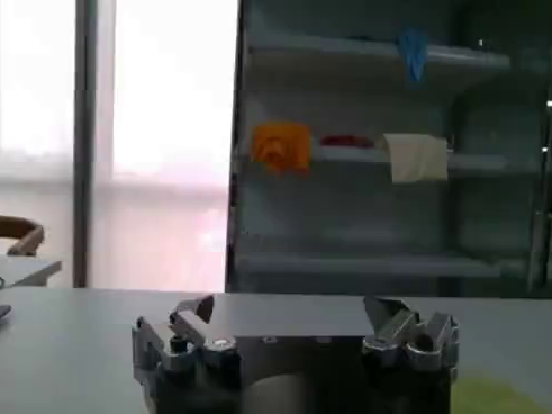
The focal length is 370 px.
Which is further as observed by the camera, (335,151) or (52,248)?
(52,248)

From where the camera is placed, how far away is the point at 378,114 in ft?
5.189

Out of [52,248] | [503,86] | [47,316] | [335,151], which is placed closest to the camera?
[47,316]

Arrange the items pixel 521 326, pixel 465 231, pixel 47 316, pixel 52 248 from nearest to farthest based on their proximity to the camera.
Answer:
pixel 47 316
pixel 521 326
pixel 465 231
pixel 52 248

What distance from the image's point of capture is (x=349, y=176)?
1.555 meters

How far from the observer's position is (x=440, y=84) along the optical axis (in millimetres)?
1492

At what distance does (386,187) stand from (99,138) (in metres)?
1.299

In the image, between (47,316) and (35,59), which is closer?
(47,316)

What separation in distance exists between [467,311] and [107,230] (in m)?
1.559

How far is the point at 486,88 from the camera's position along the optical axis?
1428mm

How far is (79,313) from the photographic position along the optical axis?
0.489m

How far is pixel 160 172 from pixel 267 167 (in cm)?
73.7

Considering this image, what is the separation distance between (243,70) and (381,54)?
48.2 centimetres

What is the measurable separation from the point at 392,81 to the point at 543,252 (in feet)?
2.654

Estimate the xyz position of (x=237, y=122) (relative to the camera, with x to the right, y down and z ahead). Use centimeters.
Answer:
(-15.7, -34.7, 152.1)

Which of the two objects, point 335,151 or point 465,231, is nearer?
point 335,151

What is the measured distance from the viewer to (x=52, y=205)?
5.576ft

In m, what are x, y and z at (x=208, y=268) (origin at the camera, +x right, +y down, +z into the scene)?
(-0.317, 0.288, 1.734)

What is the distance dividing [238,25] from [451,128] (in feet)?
3.437

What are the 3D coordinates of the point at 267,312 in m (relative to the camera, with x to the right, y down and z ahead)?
(-0.013, 0.154, 0.542)

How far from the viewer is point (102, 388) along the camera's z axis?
12.83 inches

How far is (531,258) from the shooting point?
1.174m

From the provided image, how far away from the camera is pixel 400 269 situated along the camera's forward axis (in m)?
1.213
